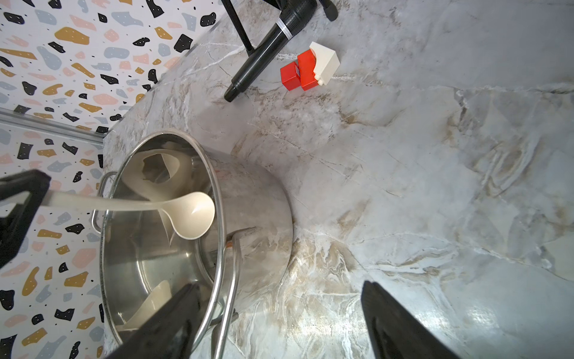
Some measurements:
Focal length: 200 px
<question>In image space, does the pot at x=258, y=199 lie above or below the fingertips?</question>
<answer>Above</answer>
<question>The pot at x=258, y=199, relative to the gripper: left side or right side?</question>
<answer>Left</answer>
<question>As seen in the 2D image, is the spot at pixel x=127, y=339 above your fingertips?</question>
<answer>No</answer>
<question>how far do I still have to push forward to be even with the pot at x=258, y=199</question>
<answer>157 millimeters</answer>
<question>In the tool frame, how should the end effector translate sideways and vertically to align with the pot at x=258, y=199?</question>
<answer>Left by 33 millimeters, then down by 50 millimeters</answer>
